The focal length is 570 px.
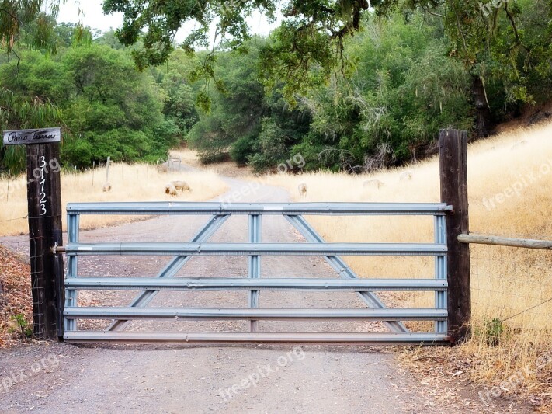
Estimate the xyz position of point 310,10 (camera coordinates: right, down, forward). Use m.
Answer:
(0.67, -3.86, 11.21)

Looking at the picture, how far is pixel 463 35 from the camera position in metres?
10.7

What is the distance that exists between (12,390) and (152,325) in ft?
7.30

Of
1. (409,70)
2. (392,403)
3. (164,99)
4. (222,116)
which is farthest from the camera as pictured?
(164,99)

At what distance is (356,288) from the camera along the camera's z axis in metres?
5.87

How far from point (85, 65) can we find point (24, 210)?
117ft

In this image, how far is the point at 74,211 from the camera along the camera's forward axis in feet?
19.7

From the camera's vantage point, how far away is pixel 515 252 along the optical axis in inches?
454

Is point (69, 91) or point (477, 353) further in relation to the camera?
point (69, 91)

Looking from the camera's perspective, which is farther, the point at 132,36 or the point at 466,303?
the point at 132,36

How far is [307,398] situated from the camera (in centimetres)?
468

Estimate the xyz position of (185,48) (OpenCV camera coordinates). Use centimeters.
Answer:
(-186, -325, 1173)

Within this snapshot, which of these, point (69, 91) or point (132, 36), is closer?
point (132, 36)

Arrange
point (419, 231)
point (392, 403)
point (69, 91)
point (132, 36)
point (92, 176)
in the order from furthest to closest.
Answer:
point (69, 91) > point (92, 176) > point (419, 231) > point (132, 36) > point (392, 403)

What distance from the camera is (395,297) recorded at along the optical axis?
349 inches

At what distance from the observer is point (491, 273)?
9.23m

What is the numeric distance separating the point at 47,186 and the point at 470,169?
19227mm

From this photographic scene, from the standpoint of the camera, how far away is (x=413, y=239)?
41.7 feet

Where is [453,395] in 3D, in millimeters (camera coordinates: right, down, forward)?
(1486, 1576, 4753)

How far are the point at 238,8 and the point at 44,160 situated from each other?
610cm

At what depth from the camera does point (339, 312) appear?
588 centimetres

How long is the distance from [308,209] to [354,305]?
2.60m

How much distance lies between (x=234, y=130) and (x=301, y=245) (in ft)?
192
